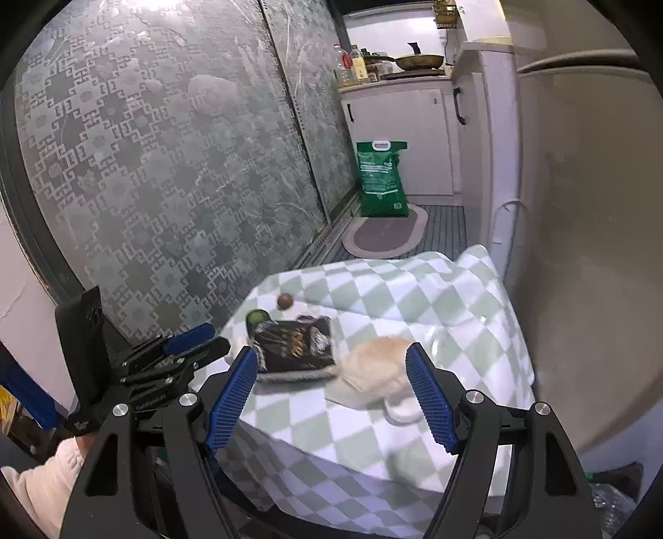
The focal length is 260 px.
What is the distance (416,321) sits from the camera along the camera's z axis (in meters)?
0.226

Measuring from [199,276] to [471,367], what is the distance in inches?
23.59

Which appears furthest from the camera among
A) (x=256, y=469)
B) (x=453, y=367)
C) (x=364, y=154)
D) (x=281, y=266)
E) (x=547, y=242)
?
(x=364, y=154)

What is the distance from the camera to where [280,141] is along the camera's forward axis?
0.789 m

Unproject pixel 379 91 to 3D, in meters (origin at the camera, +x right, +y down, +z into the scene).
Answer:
(0.246, -0.958, 1.015)

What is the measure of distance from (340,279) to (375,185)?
1.122 m

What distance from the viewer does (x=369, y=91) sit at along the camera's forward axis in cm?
103.6

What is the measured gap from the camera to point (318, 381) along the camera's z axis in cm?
20.3

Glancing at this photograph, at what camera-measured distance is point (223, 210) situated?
62.0 cm

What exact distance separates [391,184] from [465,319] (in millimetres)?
1184

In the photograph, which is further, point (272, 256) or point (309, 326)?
point (272, 256)

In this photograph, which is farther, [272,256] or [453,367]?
[272,256]

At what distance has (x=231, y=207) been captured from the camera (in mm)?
642

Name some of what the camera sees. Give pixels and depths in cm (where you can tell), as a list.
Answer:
- pale bag (375, 369): 18.0 cm
- patterned glass sliding door (165, 157)
- wrapper (296, 346): 20.7 cm

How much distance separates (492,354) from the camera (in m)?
0.162

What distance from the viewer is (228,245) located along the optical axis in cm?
64.8

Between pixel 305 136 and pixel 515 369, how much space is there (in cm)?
102.2

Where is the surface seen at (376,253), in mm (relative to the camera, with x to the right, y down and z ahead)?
(201, -113, 1101)
